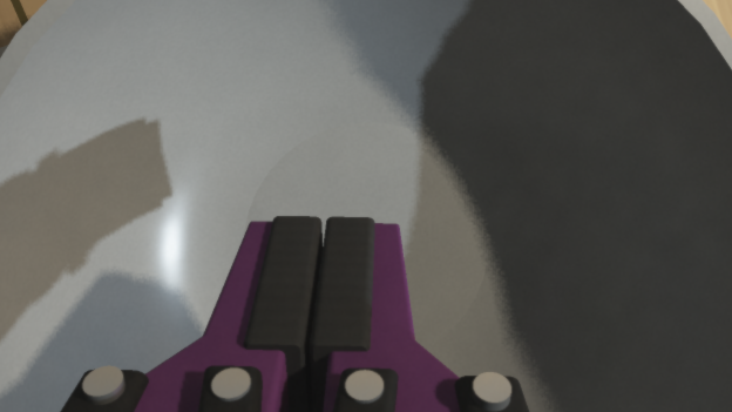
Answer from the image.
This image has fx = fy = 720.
sideways + vertical offset from gripper axis to the bowl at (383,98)
Use m. A rough figure will do.
0.01 to the right, then 0.00 up
What distance along the pointing axis separates the jaws from the bowl? Use m. A rough figure will do. Digits only.
0.05
